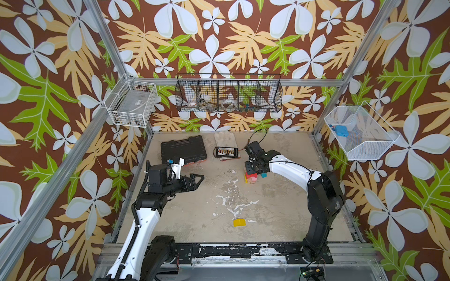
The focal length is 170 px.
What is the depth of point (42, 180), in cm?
50.7
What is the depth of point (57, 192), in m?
0.521
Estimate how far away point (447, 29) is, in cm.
51.5
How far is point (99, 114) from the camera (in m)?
0.719
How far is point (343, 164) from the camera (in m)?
0.979
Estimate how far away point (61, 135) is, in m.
0.565
